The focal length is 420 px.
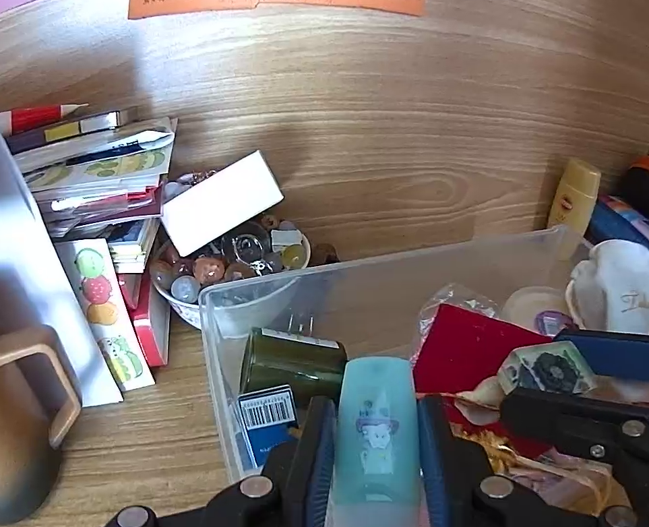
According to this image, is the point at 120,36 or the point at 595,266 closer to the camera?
the point at 595,266

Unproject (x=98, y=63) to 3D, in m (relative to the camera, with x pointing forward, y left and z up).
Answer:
(0.230, 0.158, 0.139)

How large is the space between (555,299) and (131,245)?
0.771ft

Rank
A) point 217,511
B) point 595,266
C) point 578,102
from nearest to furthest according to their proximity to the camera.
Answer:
point 217,511 < point 595,266 < point 578,102

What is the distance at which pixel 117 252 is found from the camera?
0.198 m

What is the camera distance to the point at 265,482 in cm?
7.6

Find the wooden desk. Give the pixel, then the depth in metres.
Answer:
[379,152], 0.319 metres

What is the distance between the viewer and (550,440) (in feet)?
0.349

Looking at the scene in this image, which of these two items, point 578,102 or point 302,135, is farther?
point 578,102

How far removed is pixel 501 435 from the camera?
0.420ft

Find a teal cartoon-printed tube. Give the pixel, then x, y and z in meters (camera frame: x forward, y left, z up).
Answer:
(377, 442), at (0.103, -0.013, -0.048)

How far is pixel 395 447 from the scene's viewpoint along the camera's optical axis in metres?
0.101

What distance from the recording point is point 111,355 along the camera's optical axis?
22.1cm

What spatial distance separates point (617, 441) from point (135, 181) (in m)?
0.214

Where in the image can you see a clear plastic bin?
(379, 280)

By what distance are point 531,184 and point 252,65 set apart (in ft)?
0.919

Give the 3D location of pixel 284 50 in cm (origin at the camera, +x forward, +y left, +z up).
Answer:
(26.1, 3.2, 14.8)

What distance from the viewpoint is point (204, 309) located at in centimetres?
19.5

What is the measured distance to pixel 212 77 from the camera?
10.23 inches

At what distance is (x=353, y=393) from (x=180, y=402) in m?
0.161
